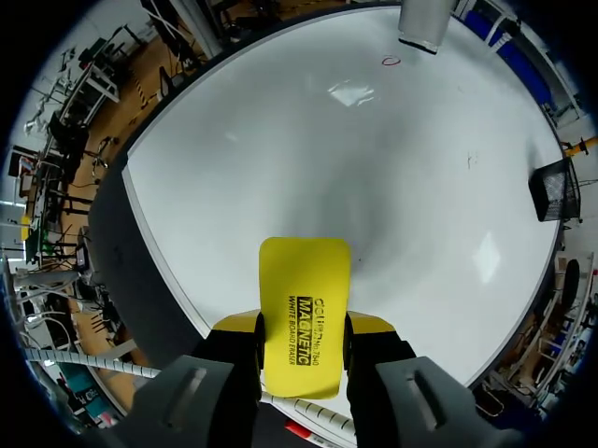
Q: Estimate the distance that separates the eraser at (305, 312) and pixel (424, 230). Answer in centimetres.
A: About 13.2 centimetres apart.
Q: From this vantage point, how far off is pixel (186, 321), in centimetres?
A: Roughly 17.0 centimetres.
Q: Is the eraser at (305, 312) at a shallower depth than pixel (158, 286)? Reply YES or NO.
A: YES
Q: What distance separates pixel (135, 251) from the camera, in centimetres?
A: 18.0 centimetres.
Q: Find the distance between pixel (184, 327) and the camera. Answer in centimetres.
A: Close to 17.0 centimetres.
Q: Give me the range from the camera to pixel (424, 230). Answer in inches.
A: Roughly 6.1 inches.
